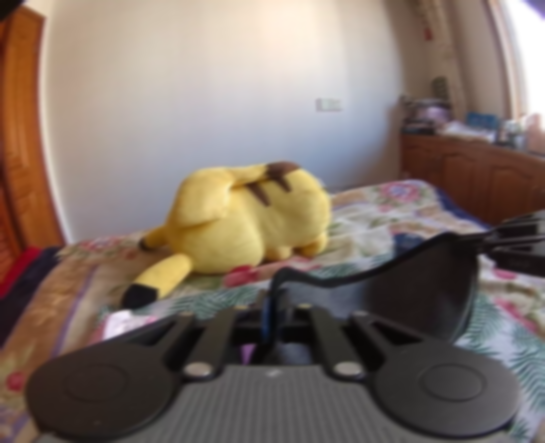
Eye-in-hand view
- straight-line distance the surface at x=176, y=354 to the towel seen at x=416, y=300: 20.2 cm
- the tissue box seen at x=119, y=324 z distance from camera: 25.3 cm
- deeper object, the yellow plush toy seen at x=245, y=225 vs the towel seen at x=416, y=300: the yellow plush toy
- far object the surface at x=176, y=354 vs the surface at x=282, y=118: the surface at x=282, y=118
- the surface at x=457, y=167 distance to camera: 116.4 cm
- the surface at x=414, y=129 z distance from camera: 145.3 cm
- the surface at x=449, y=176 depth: 124.4 cm
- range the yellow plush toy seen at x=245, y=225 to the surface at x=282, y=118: 113.5 cm
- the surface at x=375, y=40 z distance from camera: 129.4 cm
